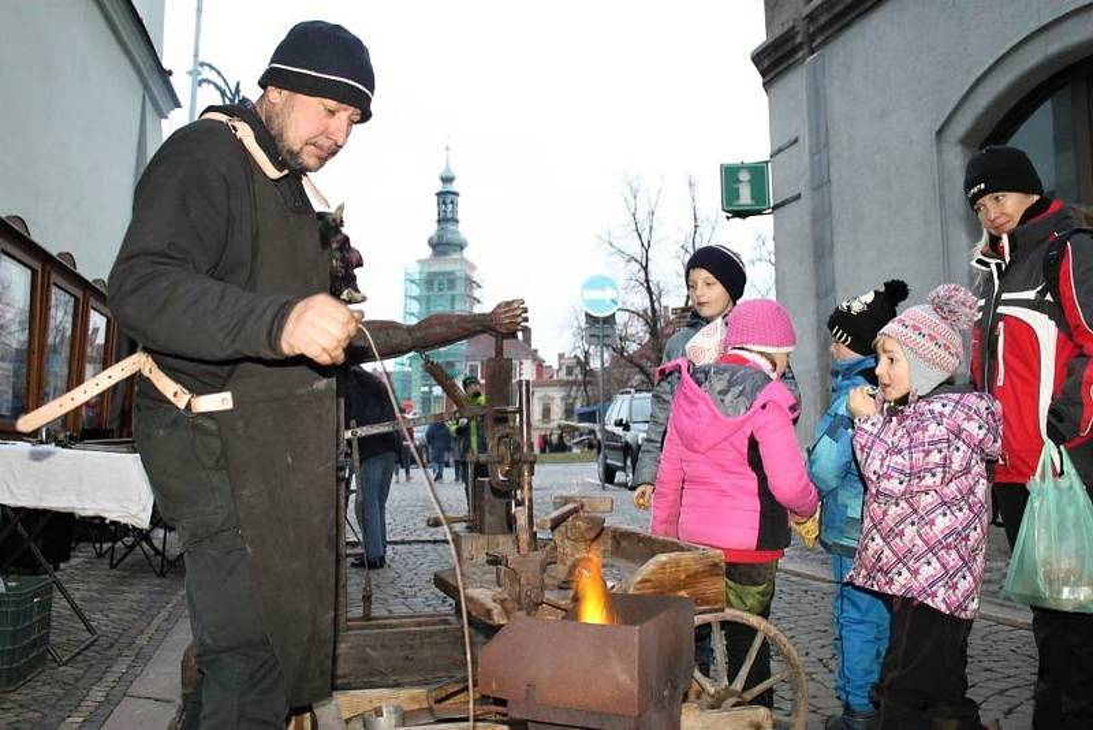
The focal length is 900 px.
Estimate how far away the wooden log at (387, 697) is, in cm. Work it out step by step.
Edges: (337, 705), (431, 697)
True span ≈ 31.6 cm
Span in pixels = √((431 − 337)² + (705 − 697)²) = 94 px
Distance = focal length × true span ÷ span in pixels = 900 × 31.6 ÷ 94 = 302.6 cm
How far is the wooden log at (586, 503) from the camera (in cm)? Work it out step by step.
Edges: (551, 504), (613, 504)
True span ≈ 26.6 cm
Span in pixels = 613 − 551 = 62 px
Distance = focal length × true span ÷ span in pixels = 900 × 26.6 ÷ 62 = 386.1 cm
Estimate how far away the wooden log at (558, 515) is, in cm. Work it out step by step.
Edges: (539, 529), (577, 503)
True span ≈ 18.0 cm
Span in pixels = √((577 − 539)² + (529 − 503)²) = 46 px
Distance = focal length × true span ÷ span in pixels = 900 × 18.0 ÷ 46 = 352.2 cm
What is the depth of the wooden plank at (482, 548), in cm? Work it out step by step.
Edges: (457, 547), (516, 549)
True span ≈ 26.4 cm
Span in pixels = √((516 − 457)² + (549 − 547)²) = 59 px
Distance = focal length × true span ÷ span in pixels = 900 × 26.4 ÷ 59 = 402.7 cm
